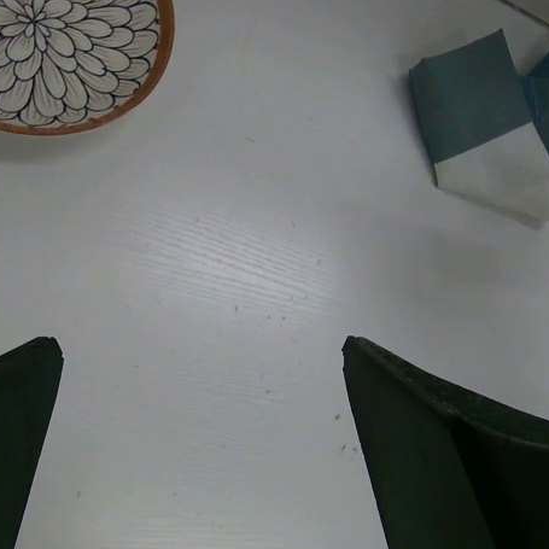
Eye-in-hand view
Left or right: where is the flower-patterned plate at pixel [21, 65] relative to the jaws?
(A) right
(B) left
B
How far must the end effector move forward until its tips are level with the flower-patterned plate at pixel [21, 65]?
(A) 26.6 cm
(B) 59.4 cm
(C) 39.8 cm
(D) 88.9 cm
A
